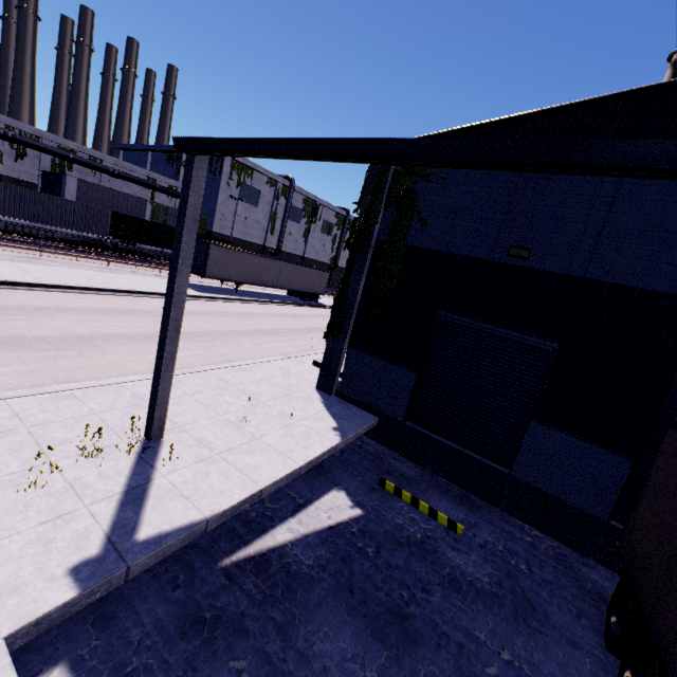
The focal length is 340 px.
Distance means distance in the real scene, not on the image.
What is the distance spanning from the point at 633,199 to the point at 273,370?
35.3 feet

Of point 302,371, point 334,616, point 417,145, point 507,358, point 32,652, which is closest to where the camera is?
point 417,145

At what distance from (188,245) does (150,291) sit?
17043 mm

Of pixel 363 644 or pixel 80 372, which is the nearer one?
pixel 363 644

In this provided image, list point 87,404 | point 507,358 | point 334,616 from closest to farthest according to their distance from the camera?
point 334,616 < point 87,404 < point 507,358

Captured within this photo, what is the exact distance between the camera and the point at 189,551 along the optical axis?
206 inches

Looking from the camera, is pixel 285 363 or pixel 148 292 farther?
pixel 148 292

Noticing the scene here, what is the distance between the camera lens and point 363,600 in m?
5.28

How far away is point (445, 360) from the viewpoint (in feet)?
31.2

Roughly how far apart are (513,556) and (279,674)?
5782 mm

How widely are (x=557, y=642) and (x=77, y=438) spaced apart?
8915mm

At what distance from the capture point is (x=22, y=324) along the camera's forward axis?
1128cm

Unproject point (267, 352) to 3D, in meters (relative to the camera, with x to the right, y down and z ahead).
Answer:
(-3.20, 0.64, 15.17)

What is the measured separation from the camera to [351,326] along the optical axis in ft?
35.7

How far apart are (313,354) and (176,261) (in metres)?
10.3

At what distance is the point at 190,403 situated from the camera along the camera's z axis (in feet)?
27.5

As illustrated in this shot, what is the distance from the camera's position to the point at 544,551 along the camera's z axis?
26.2 feet

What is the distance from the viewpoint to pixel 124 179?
145ft

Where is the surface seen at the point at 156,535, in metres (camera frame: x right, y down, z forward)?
(-2.48, 2.68, 4.59)

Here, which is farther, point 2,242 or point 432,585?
point 2,242

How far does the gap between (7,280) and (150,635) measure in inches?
690

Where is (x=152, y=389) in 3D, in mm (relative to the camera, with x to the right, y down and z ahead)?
(-3513, 971, 6406)

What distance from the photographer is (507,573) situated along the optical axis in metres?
6.85
